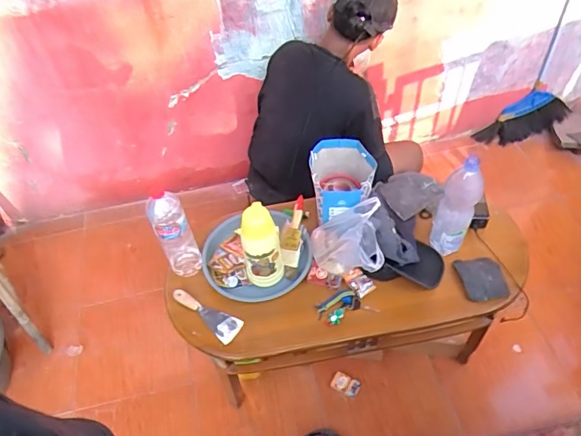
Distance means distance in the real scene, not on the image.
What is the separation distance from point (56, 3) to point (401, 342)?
1.253m

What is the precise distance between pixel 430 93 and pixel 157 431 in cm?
159.7

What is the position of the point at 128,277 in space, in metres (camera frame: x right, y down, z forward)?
(-0.600, 0.219, 1.762)

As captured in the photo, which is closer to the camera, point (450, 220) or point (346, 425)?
point (450, 220)

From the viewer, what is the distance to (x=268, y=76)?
155.4cm

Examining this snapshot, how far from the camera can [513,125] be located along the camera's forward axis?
2152mm

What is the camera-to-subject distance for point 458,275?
1198 millimetres

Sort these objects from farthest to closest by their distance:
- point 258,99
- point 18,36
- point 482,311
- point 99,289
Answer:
1. point 99,289
2. point 258,99
3. point 18,36
4. point 482,311

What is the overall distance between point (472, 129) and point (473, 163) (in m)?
1.188

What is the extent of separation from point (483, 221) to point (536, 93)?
1103 millimetres

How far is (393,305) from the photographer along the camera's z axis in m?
1.183

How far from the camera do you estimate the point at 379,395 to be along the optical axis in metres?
1.510

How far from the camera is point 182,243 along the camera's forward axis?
114.0 cm

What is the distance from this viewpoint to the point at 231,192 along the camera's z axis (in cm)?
187.6

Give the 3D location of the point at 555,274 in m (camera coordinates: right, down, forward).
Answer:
(0.907, 0.192, 1.627)

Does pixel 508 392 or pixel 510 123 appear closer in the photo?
pixel 508 392

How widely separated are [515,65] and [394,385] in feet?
4.568

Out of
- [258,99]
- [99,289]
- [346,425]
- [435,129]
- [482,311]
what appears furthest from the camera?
[435,129]

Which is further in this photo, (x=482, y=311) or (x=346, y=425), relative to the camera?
(x=346, y=425)

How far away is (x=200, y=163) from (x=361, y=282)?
2.760 feet

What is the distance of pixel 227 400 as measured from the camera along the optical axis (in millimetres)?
1486

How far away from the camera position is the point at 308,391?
4.920ft

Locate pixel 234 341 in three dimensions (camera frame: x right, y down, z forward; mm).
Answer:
(-135, 298, 1145)
